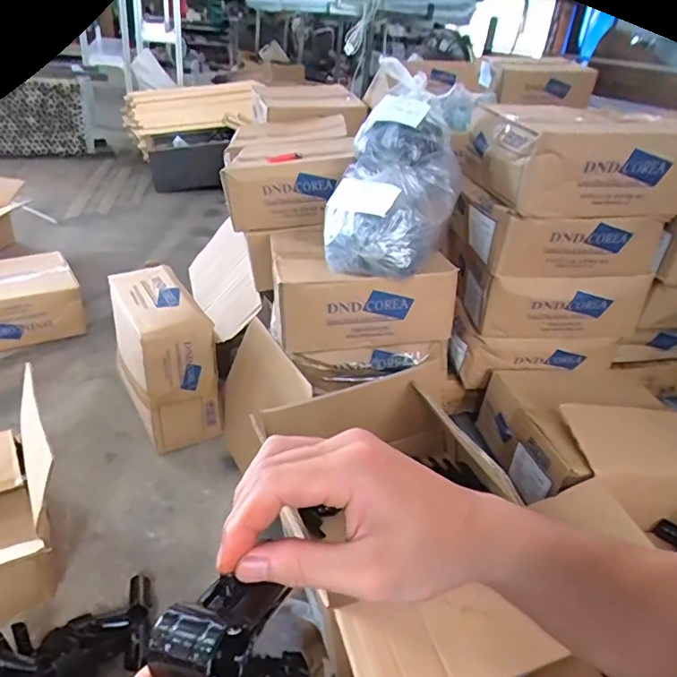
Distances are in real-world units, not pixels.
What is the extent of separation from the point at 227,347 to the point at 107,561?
604 mm

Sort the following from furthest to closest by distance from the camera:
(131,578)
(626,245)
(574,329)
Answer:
(574,329)
(626,245)
(131,578)

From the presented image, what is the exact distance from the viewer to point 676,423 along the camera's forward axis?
2.951ft

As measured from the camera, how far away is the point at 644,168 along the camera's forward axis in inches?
35.26

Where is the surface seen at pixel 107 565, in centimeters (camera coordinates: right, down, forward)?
(-37.5, 36.9, 87.2)

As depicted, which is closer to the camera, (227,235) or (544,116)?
(544,116)

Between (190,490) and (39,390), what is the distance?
20.36 inches

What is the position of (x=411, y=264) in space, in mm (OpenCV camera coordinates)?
(125, -127, 921)

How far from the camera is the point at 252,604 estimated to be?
0.26 metres

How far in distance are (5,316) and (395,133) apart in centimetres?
107.8

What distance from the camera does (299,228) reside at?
1209 mm

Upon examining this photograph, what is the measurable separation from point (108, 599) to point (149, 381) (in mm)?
382

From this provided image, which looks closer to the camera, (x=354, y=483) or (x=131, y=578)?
(x=354, y=483)

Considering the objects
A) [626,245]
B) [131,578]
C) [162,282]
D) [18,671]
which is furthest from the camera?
[162,282]

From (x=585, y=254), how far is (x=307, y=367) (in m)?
0.55

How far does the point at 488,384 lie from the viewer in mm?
1122

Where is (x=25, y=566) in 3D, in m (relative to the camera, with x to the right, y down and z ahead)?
(-0.450, 0.328, 0.771)

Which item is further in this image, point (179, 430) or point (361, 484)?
point (179, 430)

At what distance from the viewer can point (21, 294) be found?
1422 mm

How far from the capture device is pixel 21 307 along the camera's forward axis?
1.39 m

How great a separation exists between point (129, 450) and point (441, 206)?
2.624ft

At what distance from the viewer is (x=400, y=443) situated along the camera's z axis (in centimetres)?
93.3

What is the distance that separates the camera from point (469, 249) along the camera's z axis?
3.788ft
